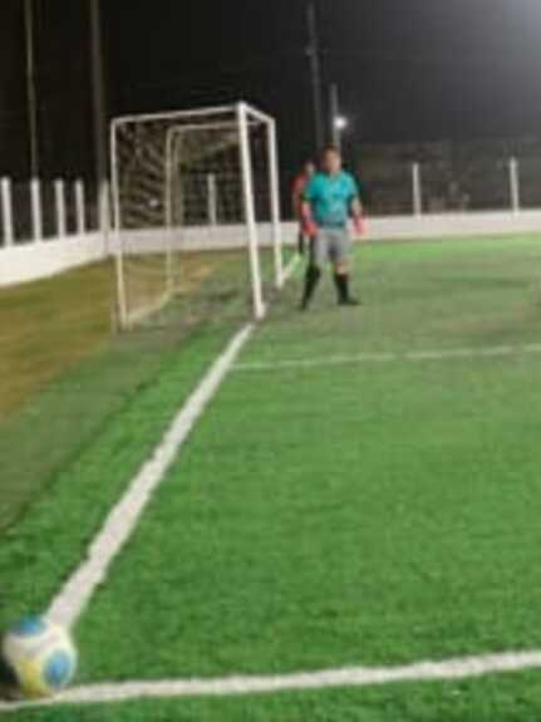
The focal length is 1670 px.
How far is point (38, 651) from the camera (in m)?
5.176
